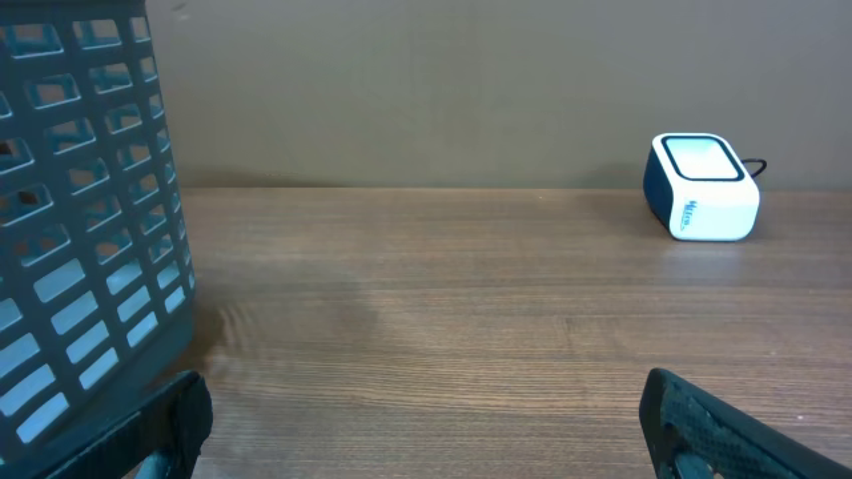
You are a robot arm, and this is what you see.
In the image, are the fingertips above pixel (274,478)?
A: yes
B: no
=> A
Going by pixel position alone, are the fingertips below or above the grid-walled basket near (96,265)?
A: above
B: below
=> B
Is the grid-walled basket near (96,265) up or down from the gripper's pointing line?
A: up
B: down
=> B
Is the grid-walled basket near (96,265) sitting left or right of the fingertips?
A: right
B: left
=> B
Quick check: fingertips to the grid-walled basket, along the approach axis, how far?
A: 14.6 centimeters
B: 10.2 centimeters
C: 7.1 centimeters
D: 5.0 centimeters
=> A
